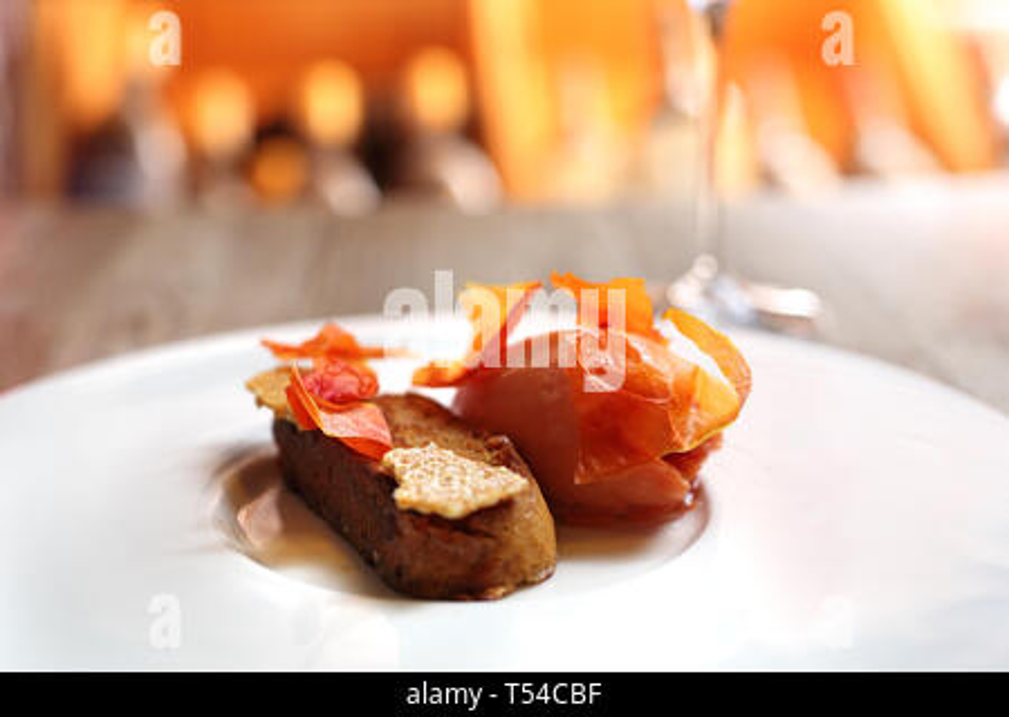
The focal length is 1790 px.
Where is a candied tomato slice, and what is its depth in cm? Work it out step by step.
Pixel: (487, 332)
Opposite edges: (436, 386), (523, 283)
Size in pixels = sqrt((523 - 436)^2 + (386 - 283)^2) = 135 px
True size: about 3.6 cm
Distance = focal length * true size / size in pixels = 1790 * 3.6 / 135 = 47.7 cm
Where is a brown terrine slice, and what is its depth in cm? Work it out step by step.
Pixel: (415, 534)
Opposite edges: (274, 438), (552, 567)
Size in pixels = sqrt((552 - 274)^2 + (567 - 438)^2) = 306 px
True size: about 7.2 cm
Distance = focal length * true size / size in pixels = 1790 * 7.2 / 306 = 42.1 cm
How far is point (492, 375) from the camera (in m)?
0.474
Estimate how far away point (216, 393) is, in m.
0.527
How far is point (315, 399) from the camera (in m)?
0.453
